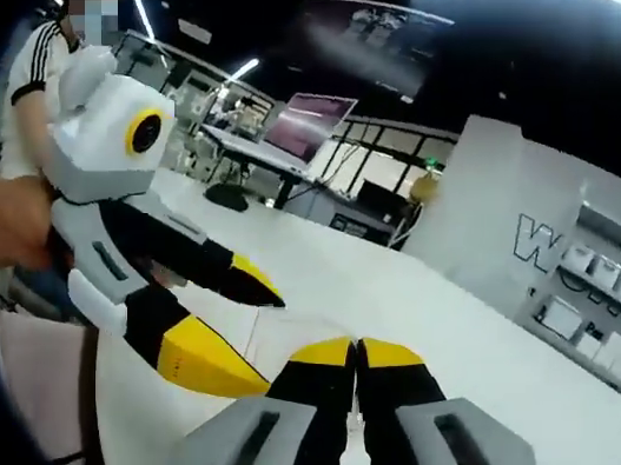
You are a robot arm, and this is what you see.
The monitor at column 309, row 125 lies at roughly 0.705 m from the camera.
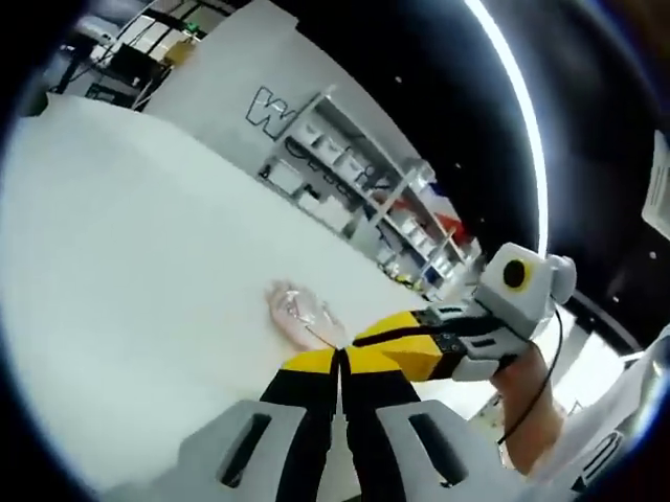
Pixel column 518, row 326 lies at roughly 0.122 m from the camera.
